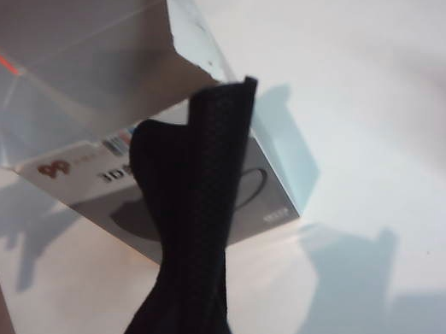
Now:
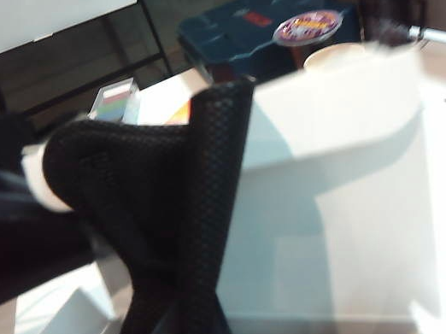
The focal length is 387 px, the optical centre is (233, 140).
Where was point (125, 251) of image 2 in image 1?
on the gripper
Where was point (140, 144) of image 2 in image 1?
moved
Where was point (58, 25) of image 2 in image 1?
out of view
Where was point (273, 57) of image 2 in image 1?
out of view
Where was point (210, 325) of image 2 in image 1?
on the gripper
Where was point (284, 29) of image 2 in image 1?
out of view
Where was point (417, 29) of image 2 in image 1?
out of view
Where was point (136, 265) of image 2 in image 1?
on the gripper
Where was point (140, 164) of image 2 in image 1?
moved
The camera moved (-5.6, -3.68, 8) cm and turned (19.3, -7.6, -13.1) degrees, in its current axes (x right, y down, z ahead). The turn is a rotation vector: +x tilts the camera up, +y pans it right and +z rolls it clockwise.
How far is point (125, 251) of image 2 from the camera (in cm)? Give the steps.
Same point in image 1: it moves with the camera, so can't triangulate
Depth ≈ 8.2 cm
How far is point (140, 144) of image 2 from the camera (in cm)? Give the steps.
Same point in image 1: it moved, so can't triangulate
Depth ≈ 7.8 cm
